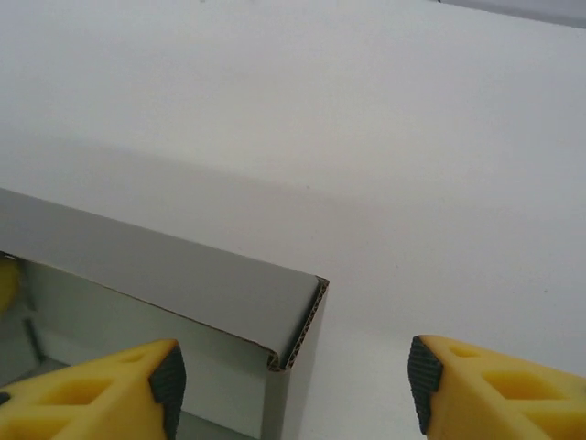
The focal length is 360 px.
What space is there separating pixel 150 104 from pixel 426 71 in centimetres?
20.5

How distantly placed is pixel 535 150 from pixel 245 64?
0.21 metres

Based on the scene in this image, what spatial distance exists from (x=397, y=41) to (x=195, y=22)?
6.45 inches

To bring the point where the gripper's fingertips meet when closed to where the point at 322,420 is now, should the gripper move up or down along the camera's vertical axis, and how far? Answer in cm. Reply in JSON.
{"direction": "down", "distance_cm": 6.5}

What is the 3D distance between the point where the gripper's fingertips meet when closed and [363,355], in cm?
10.8

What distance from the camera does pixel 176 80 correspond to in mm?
266

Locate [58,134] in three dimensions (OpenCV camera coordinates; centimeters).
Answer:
(-16.6, -6.0, 24.8)

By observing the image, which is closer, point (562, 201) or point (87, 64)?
point (562, 201)

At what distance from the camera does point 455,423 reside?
0.240ft

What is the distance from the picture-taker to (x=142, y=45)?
281 millimetres

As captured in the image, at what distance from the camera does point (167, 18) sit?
0.958 feet

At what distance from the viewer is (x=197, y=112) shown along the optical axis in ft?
0.83

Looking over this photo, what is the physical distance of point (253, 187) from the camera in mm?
229

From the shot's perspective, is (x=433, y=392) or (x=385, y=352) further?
(x=385, y=352)

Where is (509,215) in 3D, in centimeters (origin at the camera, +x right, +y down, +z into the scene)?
(13.3, -0.2, 21.9)

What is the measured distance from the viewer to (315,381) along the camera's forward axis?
184mm

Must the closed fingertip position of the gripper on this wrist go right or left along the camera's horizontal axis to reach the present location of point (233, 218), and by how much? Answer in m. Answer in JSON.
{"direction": "left", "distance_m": 0.039}

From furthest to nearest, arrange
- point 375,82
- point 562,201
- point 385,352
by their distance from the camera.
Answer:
point 375,82 → point 562,201 → point 385,352

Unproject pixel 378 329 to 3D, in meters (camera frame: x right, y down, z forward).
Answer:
(0.046, 0.060, 0.194)

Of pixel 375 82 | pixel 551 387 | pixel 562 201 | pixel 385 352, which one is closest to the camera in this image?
pixel 551 387

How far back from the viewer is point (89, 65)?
27.3 centimetres

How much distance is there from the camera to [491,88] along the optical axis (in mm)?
259

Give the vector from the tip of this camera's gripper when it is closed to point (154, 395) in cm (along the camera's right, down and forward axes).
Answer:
(-3.3, 0.4, -1.4)

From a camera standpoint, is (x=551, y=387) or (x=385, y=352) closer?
(x=551, y=387)

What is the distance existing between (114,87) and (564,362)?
1.099 ft

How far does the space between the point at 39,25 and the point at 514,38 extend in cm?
38.3

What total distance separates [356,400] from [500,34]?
29.0cm
